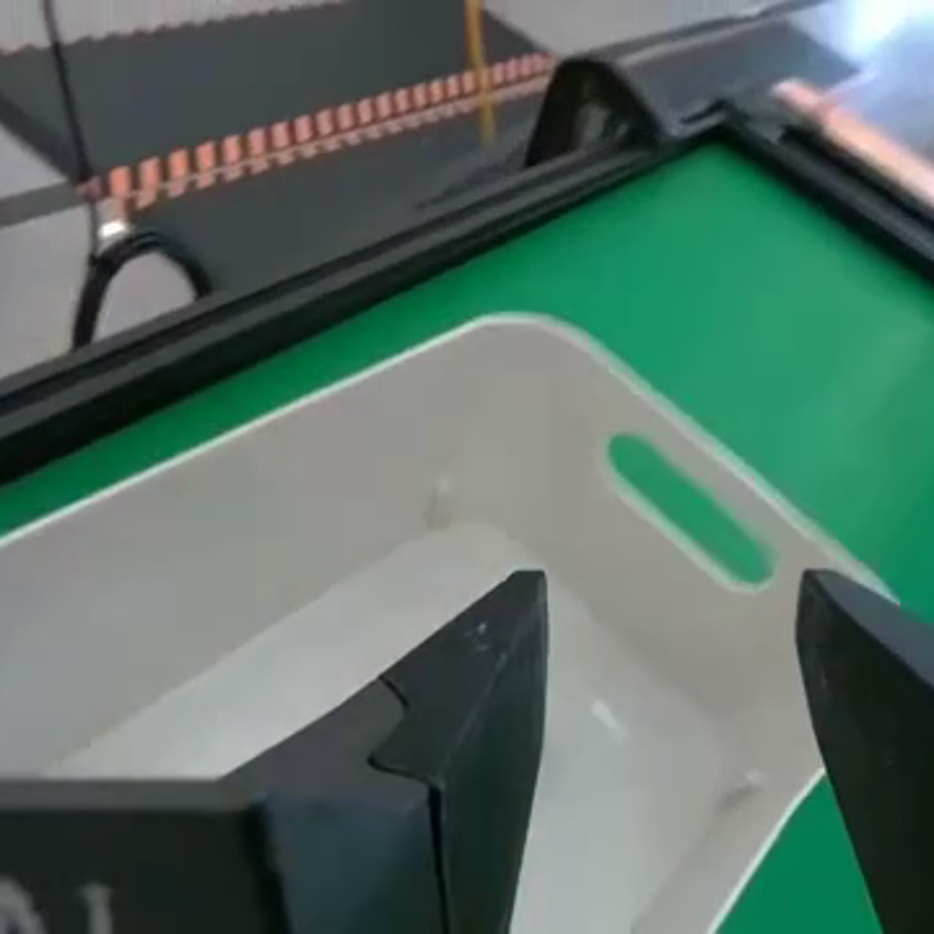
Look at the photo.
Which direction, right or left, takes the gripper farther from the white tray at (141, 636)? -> Right.
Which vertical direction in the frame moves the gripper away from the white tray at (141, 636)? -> Up.
